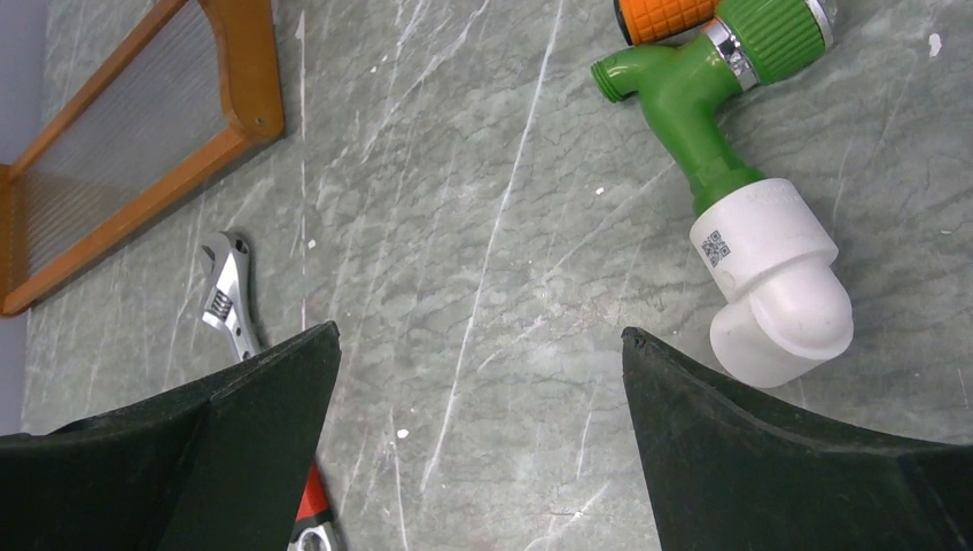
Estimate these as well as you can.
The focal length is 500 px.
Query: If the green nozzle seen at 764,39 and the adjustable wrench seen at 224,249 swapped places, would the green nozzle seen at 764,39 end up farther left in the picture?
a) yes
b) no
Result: a) yes
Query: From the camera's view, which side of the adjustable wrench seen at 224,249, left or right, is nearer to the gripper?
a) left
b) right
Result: b) right
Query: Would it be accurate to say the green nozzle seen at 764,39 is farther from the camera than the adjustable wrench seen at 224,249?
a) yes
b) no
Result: b) no
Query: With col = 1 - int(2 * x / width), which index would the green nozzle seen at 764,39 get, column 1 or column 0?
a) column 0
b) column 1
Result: a) column 0
